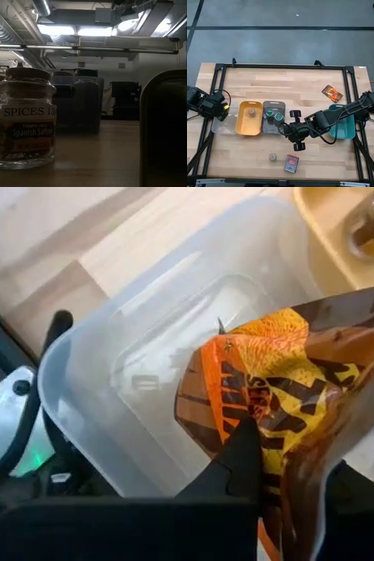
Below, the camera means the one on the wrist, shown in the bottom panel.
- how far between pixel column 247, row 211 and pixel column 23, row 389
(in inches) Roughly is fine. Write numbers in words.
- Seven inches
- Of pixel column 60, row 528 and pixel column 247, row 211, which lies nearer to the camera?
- Pixel column 60, row 528
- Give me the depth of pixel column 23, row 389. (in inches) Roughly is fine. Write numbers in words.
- Eight inches
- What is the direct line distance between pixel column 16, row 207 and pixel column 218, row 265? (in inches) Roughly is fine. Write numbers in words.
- Five inches
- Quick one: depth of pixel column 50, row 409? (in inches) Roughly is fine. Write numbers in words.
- Eight inches
